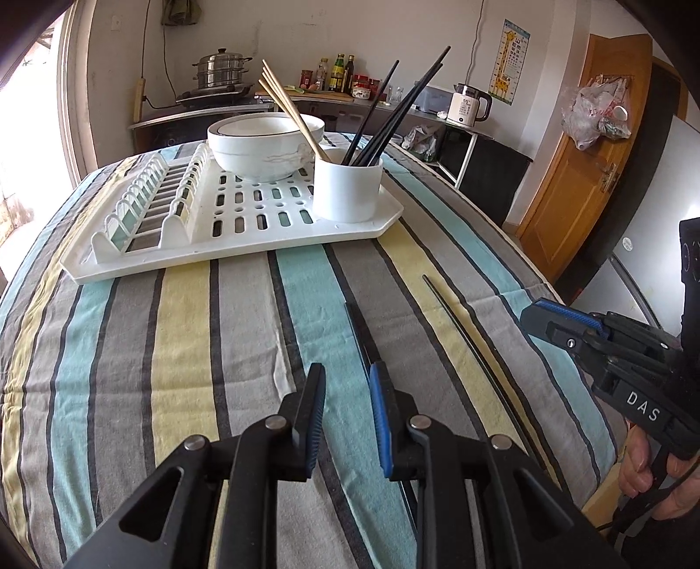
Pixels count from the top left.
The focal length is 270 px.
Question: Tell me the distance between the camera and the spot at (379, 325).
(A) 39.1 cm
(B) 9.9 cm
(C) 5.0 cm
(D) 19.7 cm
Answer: D

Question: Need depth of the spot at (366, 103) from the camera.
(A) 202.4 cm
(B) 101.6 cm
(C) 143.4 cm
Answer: B

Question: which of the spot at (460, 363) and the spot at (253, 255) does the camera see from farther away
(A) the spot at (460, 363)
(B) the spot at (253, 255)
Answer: B

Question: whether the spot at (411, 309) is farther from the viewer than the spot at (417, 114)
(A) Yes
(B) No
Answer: B

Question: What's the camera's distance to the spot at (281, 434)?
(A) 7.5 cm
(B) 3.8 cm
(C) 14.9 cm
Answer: A

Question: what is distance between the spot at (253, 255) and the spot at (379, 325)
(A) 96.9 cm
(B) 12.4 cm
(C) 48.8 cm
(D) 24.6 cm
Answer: B

